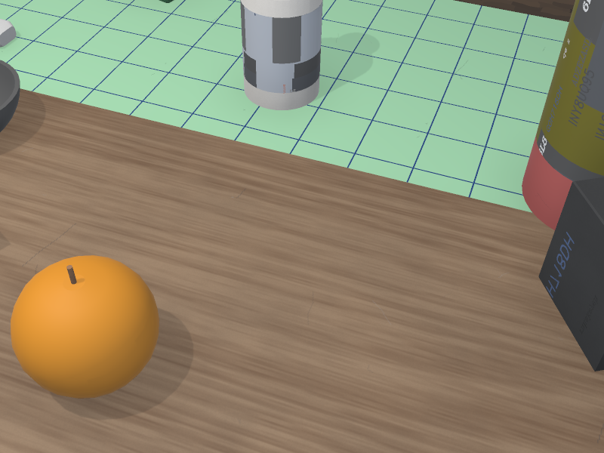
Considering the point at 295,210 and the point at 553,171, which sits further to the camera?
the point at 295,210

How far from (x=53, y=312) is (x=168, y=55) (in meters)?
0.32

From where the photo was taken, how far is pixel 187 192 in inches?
18.78

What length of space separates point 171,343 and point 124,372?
51 millimetres

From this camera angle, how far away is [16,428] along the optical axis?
0.36 m

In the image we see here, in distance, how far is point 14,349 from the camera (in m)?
0.34

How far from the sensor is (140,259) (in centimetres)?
43.5

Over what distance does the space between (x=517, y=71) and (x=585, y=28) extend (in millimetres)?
207

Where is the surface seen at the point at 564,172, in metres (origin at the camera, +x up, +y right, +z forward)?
(0.031, 0.151, 0.432)

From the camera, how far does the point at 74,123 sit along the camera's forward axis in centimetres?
52.7

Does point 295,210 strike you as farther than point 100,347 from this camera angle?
Yes

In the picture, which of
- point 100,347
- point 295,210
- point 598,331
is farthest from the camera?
point 295,210

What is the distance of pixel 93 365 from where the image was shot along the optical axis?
332 mm

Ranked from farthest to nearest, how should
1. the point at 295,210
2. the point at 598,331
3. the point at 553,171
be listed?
1. the point at 295,210
2. the point at 553,171
3. the point at 598,331

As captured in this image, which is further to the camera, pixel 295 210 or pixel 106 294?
pixel 295 210

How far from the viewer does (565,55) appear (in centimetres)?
40.8

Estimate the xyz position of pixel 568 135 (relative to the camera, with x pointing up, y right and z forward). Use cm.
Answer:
(5.1, 14.8, 41.9)

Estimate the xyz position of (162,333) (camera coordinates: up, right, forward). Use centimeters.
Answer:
(-5.7, -7.4, 39.7)

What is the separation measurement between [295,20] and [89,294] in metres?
0.25

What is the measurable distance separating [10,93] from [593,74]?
1.235ft

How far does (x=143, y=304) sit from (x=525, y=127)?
31.9cm

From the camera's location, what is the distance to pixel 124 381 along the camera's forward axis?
1.146 ft

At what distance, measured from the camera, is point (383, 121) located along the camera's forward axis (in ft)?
1.77
